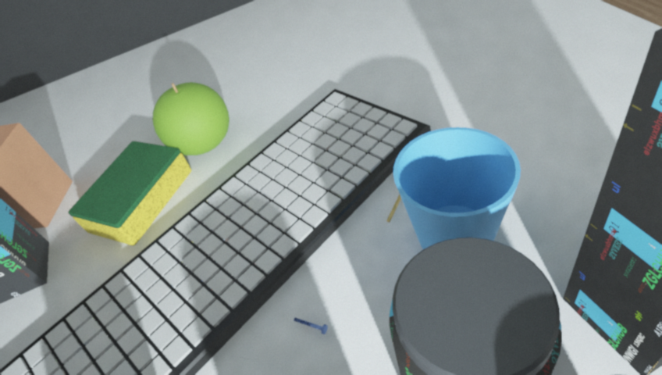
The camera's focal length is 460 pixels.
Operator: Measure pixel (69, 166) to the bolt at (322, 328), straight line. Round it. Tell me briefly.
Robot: About 39 centimeters, straight-line.
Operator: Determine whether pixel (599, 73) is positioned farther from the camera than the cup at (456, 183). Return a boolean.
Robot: True
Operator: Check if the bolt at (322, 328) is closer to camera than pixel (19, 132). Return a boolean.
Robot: True
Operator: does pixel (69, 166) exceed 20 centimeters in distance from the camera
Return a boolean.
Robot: True
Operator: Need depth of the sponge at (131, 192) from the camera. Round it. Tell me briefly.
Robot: About 45 centimeters from the camera.
